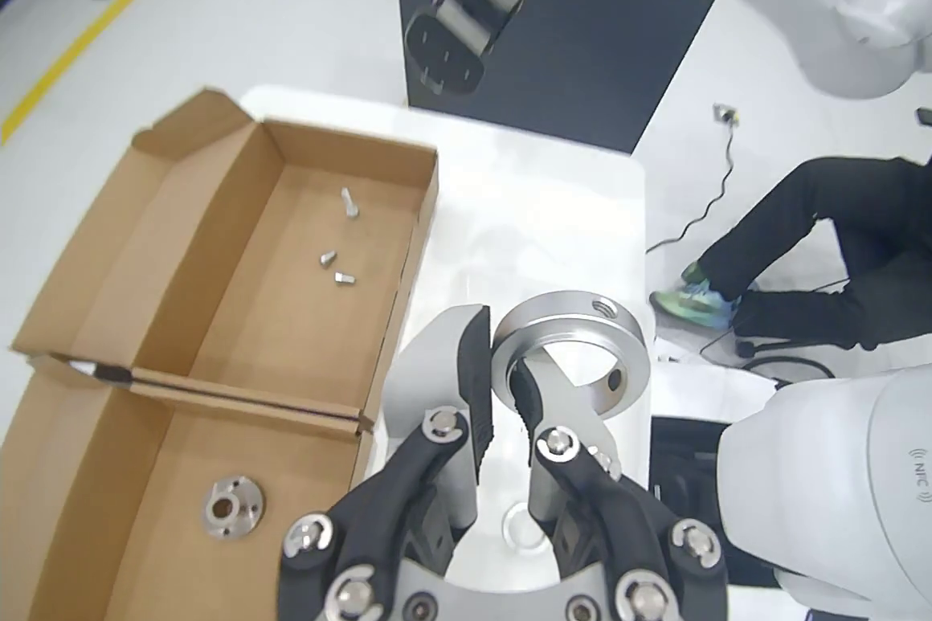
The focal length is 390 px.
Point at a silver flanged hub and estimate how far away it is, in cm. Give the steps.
Pixel: (231, 506)
Endpoints: (233, 477), (233, 538)
Size in pixels = 538 − 477 = 61 px
Real size ≈ 5.5 cm
Distance from the camera = focal length × real size / size in pixels = 390 × 5.5 / 61 = 35.2 cm
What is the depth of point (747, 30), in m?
2.049
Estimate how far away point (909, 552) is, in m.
0.257
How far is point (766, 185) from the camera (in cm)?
162.3
